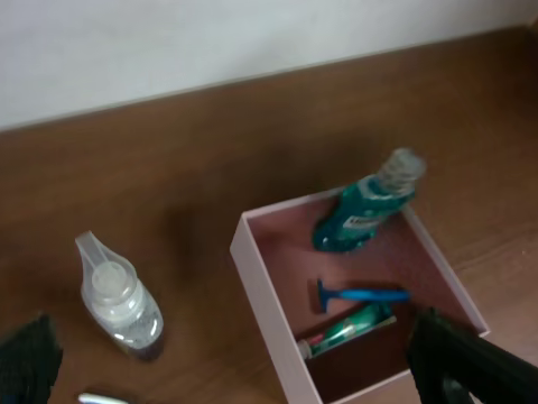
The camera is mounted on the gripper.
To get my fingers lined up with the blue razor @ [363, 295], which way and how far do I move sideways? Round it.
right 15 cm

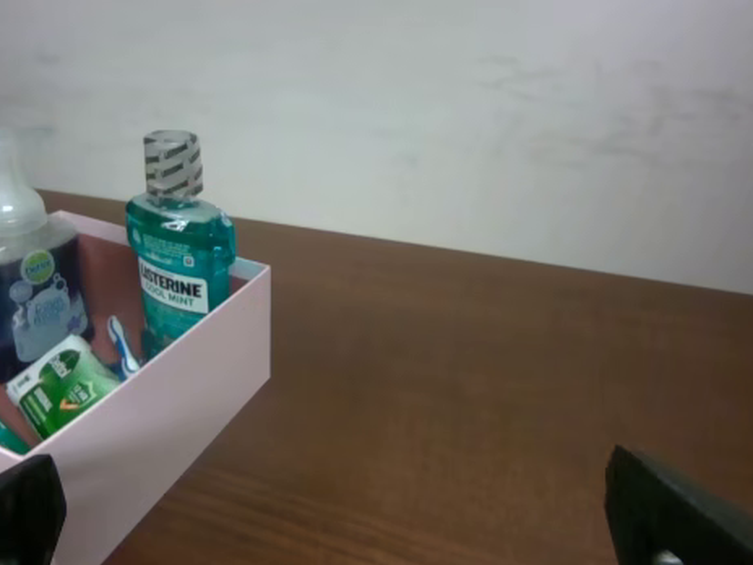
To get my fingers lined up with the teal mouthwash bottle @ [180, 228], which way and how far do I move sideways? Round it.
left 8 cm

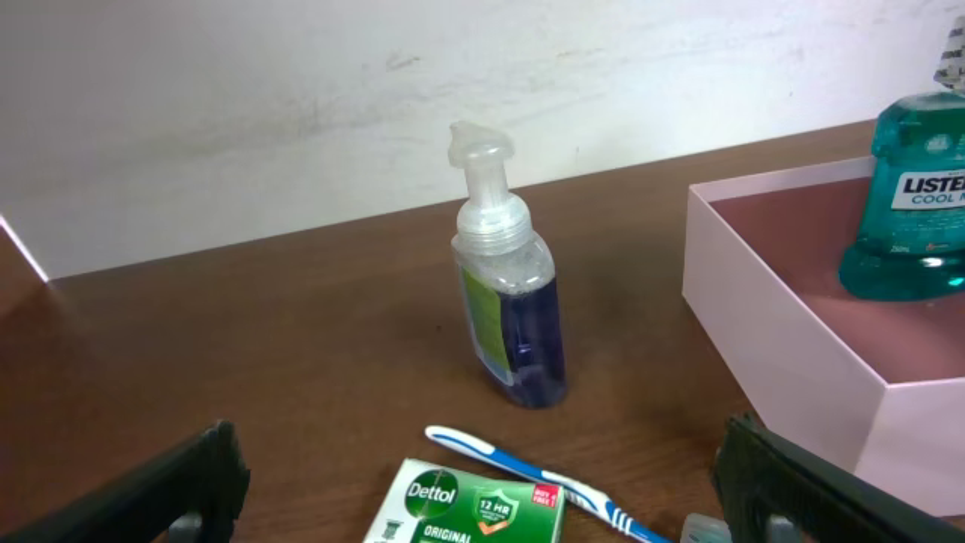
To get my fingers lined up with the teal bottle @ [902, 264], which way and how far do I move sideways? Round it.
right 28 cm

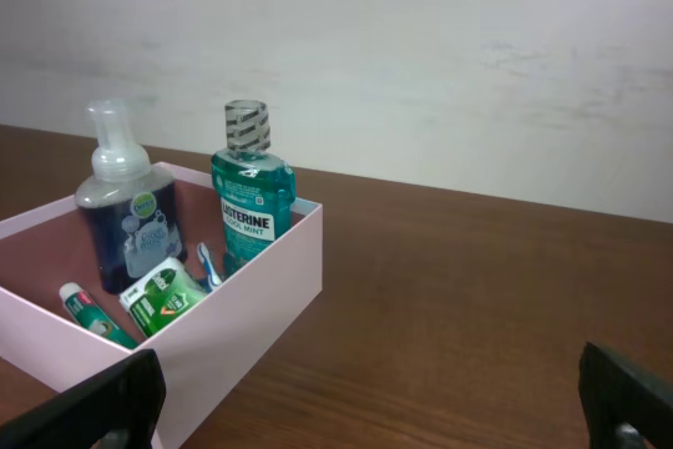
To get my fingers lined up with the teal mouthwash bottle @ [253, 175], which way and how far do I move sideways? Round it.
left 8 cm

